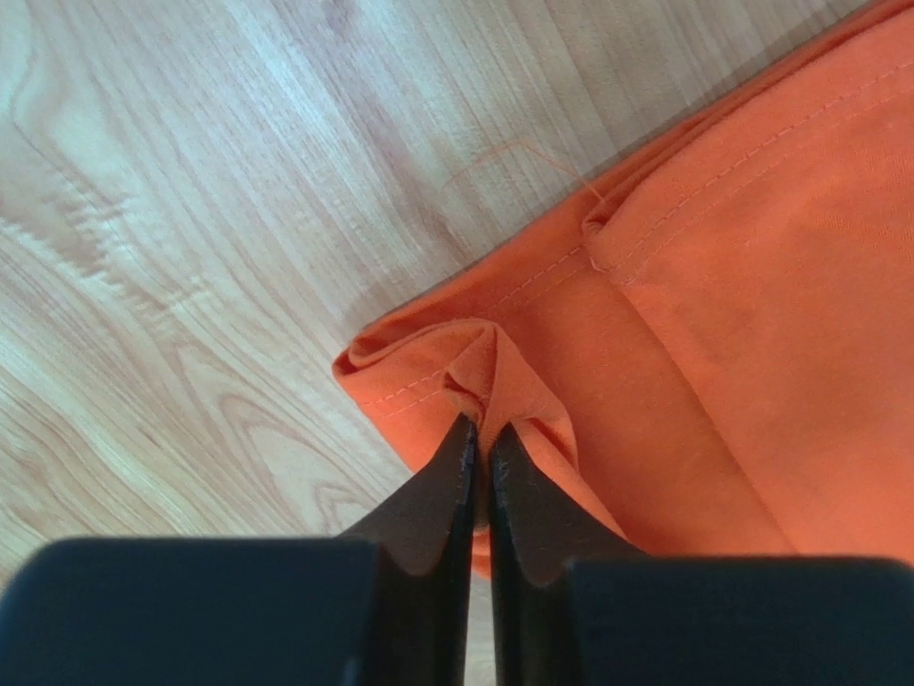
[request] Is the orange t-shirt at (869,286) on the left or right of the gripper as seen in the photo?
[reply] My answer: right.
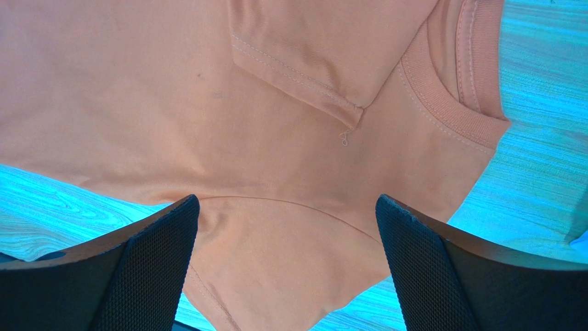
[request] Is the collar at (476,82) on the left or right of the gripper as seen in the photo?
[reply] My answer: right.
